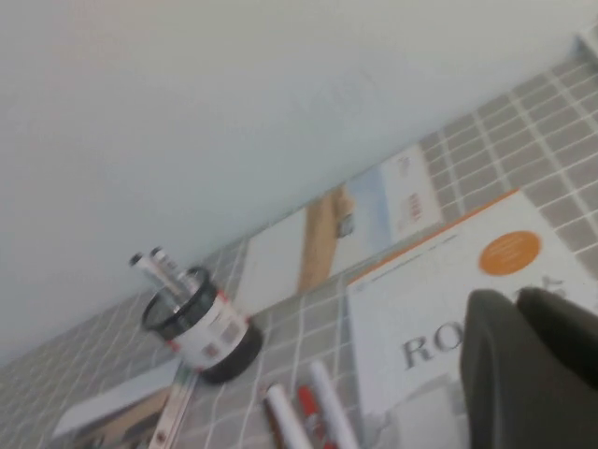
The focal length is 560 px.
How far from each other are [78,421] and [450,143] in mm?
573

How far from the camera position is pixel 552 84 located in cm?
67.3

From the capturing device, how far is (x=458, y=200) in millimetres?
593

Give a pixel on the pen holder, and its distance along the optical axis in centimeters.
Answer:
(202, 327), 55.0 centimeters

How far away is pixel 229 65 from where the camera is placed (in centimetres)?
74.2

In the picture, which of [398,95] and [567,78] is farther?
[398,95]

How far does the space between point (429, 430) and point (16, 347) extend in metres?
0.958

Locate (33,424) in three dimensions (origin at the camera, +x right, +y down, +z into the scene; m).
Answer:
(-0.360, 0.269, 0.793)

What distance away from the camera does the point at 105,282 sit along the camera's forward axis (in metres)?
0.989

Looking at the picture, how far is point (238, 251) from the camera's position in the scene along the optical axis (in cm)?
84.5

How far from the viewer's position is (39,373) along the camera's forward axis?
0.942 metres

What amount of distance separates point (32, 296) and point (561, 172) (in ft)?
2.914

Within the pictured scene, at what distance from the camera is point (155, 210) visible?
0.892 metres

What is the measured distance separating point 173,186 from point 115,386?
30.5 cm

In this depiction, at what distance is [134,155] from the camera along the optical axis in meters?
0.836

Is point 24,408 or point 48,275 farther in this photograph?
point 48,275

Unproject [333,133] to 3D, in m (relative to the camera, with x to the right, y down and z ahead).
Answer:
(0.058, -0.136, 0.784)

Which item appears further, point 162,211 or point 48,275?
point 48,275
